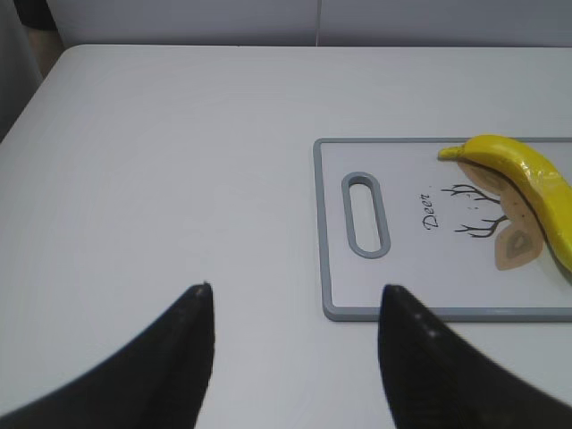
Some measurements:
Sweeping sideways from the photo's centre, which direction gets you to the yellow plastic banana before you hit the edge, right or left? Right
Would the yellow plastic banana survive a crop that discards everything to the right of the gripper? No
